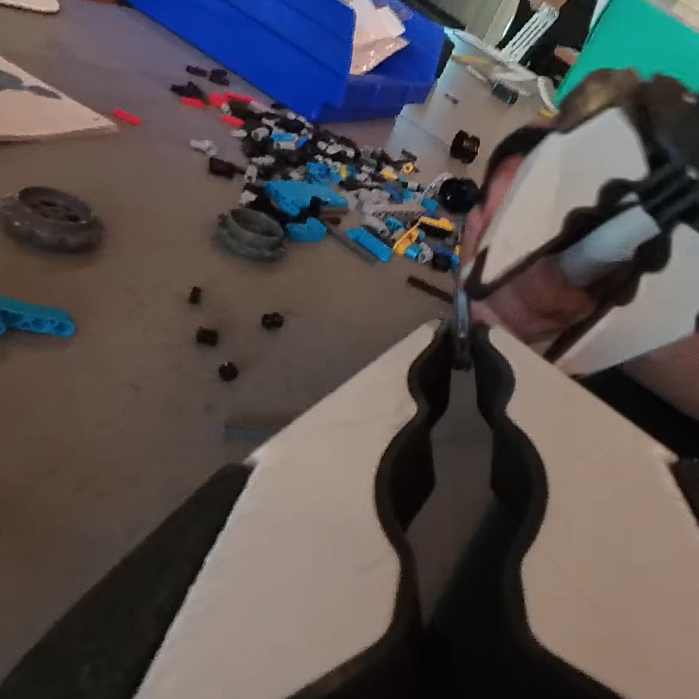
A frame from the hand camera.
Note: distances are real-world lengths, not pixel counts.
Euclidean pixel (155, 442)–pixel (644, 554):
21.6 centimetres
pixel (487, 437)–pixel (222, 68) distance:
46.3 centimetres
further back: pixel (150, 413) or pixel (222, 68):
pixel (222, 68)
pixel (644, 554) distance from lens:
7.4 centimetres
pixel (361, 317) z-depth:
39.8 centimetres
